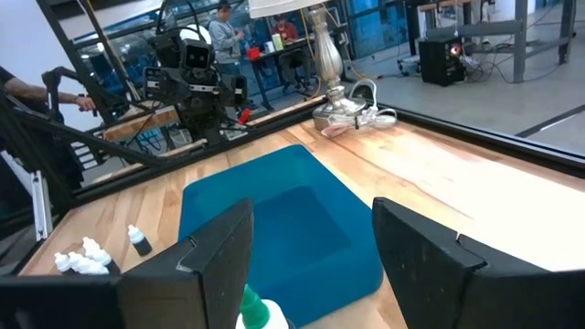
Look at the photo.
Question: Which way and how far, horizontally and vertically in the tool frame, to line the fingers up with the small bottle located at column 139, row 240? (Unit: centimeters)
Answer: left by 22 cm and down by 19 cm

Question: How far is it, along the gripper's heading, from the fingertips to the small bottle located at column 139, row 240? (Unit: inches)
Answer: 10 in

